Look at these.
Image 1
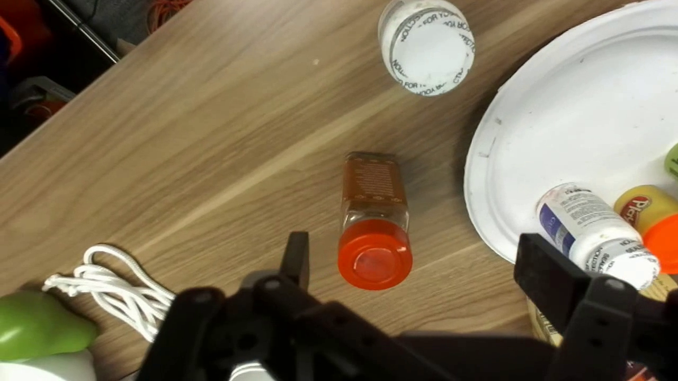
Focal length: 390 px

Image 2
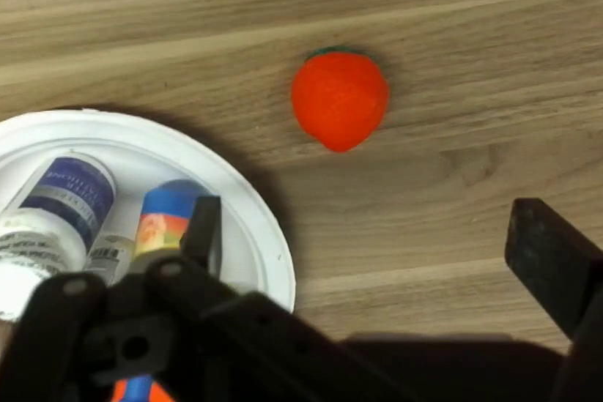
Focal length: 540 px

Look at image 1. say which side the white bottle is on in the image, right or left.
right

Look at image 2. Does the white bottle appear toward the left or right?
left

